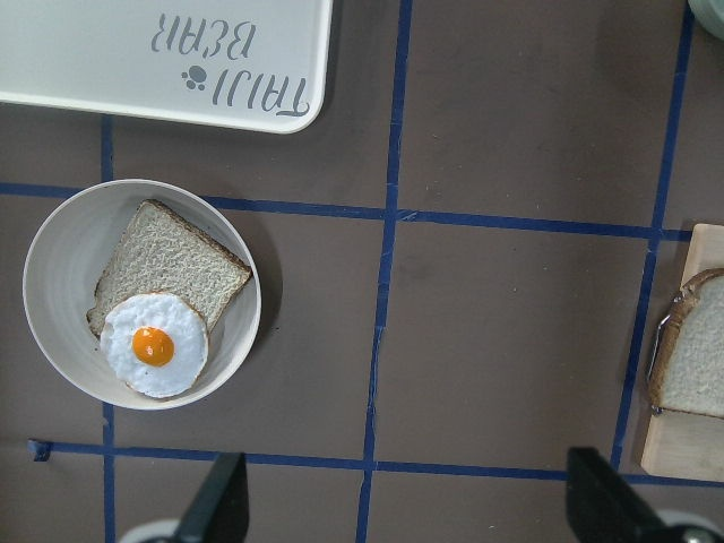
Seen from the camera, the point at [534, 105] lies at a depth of 45 cm.
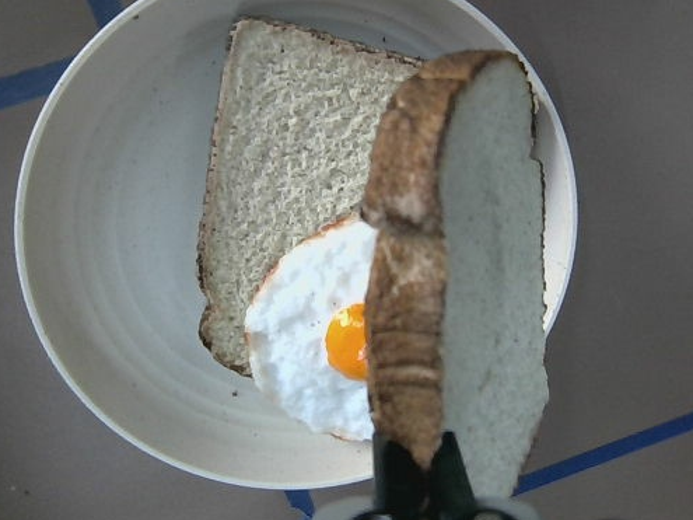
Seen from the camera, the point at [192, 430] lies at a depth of 26 cm.
